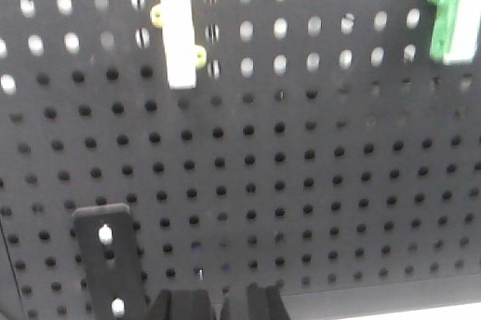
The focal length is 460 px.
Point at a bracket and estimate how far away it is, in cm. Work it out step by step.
Pixel: (112, 270)
Opposite edges: (88, 286), (141, 275)
Size in pixels = √((141 − 88)² + (286 − 275)²) = 54 px
Real size ≈ 3.0 cm
Distance = focal length × real size ÷ size in pixels = 460 × 3.0 ÷ 54 = 25.6 cm
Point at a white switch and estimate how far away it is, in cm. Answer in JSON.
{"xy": [180, 47], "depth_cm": 19.8}
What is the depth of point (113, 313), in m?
0.264
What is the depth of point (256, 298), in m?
0.104
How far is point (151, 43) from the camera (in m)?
0.211
